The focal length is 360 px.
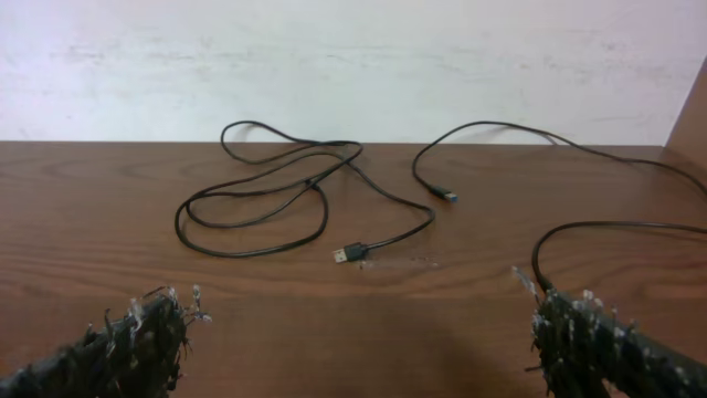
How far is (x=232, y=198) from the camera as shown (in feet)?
1.515

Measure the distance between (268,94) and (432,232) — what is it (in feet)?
1.126

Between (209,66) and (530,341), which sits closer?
(530,341)

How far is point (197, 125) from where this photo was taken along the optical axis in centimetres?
59.6

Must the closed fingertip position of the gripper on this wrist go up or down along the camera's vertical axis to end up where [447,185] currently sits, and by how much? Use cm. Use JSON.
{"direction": "up", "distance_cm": 5.2}

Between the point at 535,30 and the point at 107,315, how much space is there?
63.0cm

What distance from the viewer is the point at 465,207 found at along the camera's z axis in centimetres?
45.1

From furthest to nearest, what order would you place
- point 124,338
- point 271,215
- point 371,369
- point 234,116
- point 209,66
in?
1. point 234,116
2. point 209,66
3. point 271,215
4. point 371,369
5. point 124,338

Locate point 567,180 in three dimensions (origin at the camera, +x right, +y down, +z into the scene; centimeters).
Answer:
(31.3, -2.4, 51.3)

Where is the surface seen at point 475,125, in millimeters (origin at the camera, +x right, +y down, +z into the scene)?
(210, -120, 599)

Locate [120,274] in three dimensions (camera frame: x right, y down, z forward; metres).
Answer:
(-0.221, 0.074, 0.342)

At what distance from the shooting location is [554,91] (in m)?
0.569

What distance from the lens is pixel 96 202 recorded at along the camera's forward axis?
1.467 feet

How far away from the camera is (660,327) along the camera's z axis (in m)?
0.295

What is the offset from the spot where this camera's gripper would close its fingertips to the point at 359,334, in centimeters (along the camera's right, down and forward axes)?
(0.8, 7.6, 19.4)

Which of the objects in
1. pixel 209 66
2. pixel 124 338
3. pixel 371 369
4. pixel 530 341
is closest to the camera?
pixel 124 338

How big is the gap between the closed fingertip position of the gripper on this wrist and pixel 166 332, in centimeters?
4.6

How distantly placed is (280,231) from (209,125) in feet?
0.965

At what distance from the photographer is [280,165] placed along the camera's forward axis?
0.543 metres

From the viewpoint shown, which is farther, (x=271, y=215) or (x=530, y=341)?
(x=271, y=215)

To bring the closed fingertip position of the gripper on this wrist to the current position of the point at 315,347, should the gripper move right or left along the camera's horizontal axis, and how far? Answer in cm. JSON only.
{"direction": "left", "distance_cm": 2.7}

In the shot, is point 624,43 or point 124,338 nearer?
point 124,338

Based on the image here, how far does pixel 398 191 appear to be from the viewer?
0.481 metres

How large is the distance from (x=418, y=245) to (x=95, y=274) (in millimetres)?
322

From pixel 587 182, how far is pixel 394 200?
0.285 metres

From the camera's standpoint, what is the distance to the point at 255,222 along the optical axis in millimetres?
417

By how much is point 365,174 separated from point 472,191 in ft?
0.494
